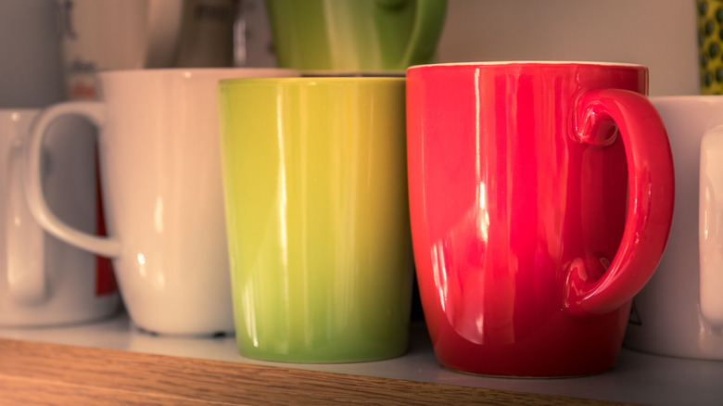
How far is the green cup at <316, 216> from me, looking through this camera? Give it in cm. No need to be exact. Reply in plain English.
The green cup at <316, 216> has a depth from the camera of 47 cm.

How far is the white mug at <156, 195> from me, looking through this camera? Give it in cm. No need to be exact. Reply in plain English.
The white mug at <156, 195> has a depth from the camera of 51 cm.

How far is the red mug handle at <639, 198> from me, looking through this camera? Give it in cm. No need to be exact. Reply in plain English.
The red mug handle at <639, 198> has a depth from the camera of 40 cm.

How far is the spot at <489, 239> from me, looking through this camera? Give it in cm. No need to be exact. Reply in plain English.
The spot at <489, 239> has a depth from the camera of 43 cm.

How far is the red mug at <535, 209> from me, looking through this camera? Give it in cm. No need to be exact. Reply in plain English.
The red mug at <535, 209> has a depth from the camera of 43 cm.

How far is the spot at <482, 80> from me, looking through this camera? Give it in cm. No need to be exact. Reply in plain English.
The spot at <482, 80> has a depth from the camera of 43 cm.

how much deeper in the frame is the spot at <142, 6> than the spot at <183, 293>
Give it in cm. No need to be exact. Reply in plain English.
The depth of the spot at <142, 6> exceeds that of the spot at <183, 293> by 8 cm.

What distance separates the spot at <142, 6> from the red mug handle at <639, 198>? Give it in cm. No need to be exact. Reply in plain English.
Measured in 3D, the distance from the spot at <142, 6> to the red mug handle at <639, 198> is 29 cm.

